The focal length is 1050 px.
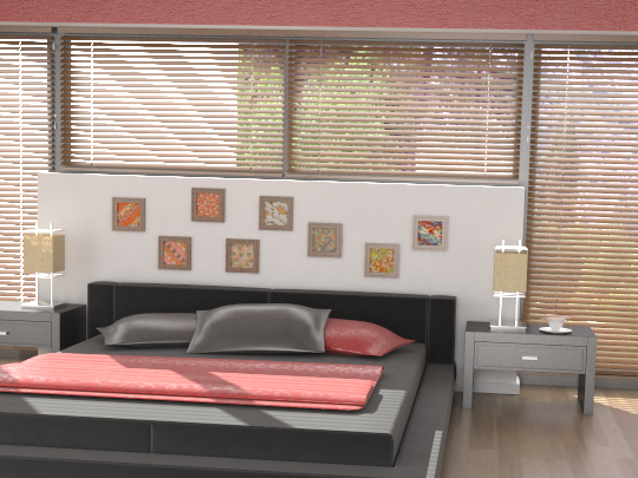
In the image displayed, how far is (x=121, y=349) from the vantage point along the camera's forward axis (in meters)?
5.48

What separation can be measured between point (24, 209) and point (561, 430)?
3672 millimetres

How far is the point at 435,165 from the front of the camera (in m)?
6.36

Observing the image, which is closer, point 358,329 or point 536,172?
point 358,329

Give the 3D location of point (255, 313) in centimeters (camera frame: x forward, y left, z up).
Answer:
(552, 33, -39)

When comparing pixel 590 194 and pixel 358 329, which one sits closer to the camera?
pixel 358 329

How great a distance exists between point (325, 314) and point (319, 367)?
79 centimetres

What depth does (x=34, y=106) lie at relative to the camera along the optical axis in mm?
6671

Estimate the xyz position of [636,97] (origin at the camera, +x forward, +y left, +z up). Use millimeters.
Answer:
(6079, -1856, 830)

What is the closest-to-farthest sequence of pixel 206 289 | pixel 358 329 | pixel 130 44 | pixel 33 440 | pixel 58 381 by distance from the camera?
pixel 33 440, pixel 58 381, pixel 358 329, pixel 206 289, pixel 130 44

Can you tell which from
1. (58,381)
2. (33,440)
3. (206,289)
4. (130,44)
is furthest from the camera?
(130,44)

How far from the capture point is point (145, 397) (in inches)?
169

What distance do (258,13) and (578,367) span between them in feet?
9.03

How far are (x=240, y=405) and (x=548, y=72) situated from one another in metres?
3.08

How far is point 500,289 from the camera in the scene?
5708 millimetres

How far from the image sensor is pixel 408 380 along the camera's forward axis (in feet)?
15.8

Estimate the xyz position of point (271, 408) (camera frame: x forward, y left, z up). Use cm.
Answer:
(420, 19, -68)

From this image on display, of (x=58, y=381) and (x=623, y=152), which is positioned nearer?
(x=58, y=381)

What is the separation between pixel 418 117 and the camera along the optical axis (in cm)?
636

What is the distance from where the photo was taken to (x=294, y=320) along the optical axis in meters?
5.46

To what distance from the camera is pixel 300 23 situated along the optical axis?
20.3ft

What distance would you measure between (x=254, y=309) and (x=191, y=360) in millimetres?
628

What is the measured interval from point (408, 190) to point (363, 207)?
28cm
